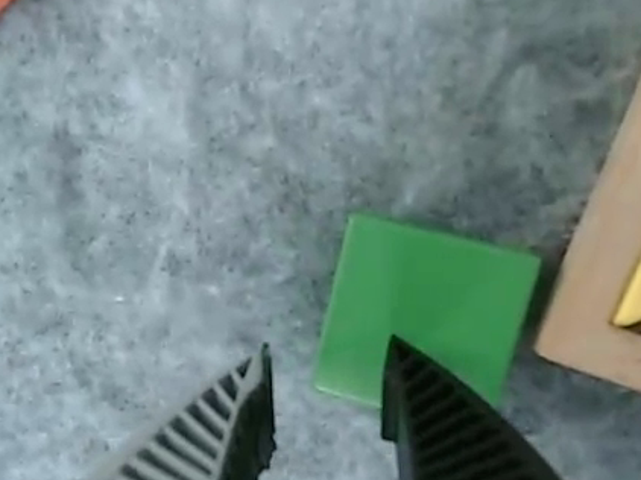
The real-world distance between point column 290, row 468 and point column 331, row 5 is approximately 9 cm.
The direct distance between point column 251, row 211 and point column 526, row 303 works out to 6 cm.
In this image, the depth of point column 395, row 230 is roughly 13 cm.
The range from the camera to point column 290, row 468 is 14 cm.
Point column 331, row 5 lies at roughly 13 cm from the camera.
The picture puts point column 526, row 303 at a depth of 12 cm.
